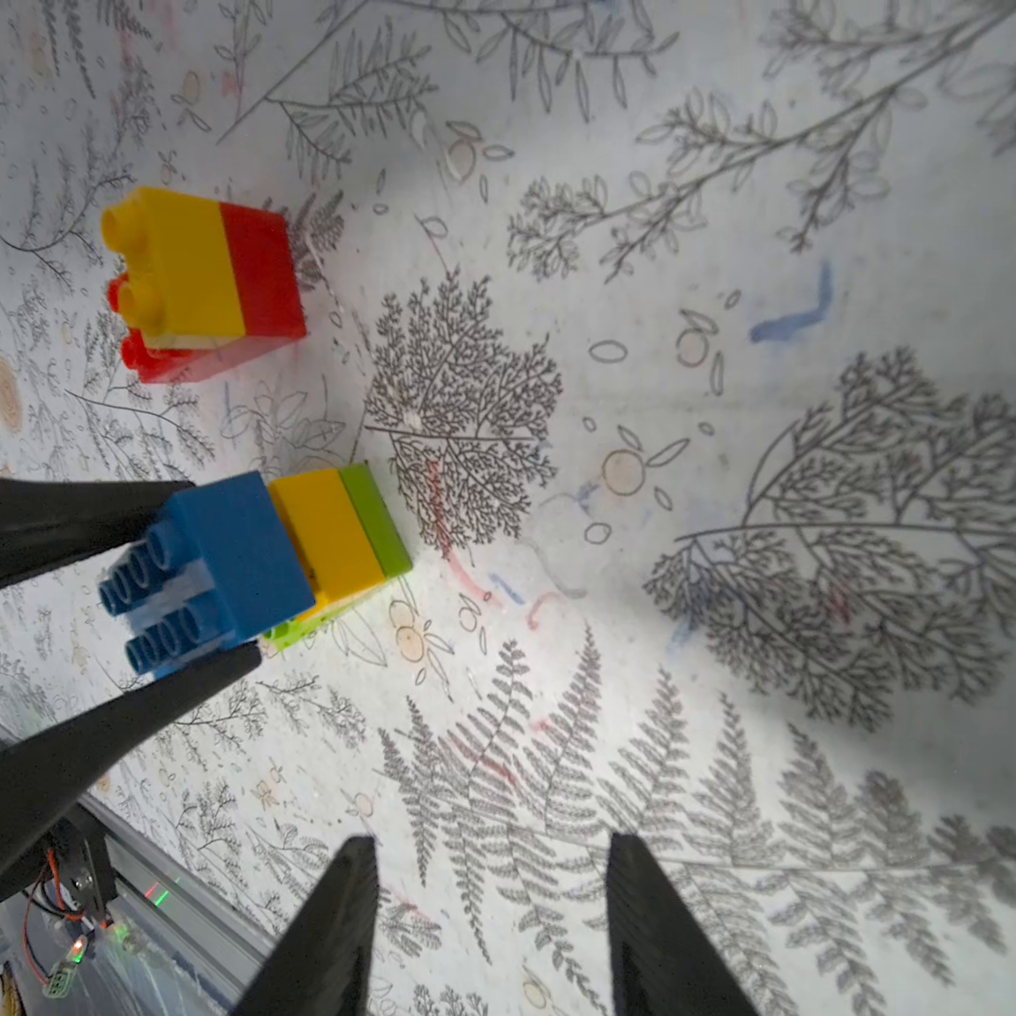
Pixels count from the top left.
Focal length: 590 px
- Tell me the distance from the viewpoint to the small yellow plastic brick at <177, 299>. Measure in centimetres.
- 14.0 cm
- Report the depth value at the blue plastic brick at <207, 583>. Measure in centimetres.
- 12.1 cm
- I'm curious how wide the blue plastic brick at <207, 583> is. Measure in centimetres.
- 3.1 cm
